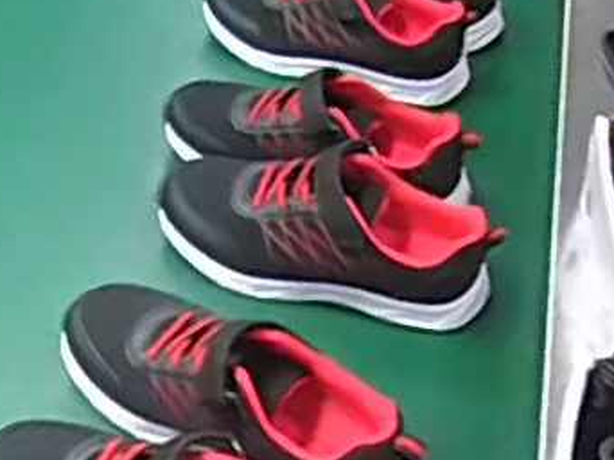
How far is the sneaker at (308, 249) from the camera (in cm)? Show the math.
Edge pixels: (156, 197), (487, 261)
True size across the view ~ 23.4 cm
Apparent size = sqrt((487 - 156)**2 + (261 - 197)**2) = 337 px
Focal length ~ 1110 px
Depth = focal length * true size / apparent size = 1110 * 23.4 / 337 = 77.1 cm
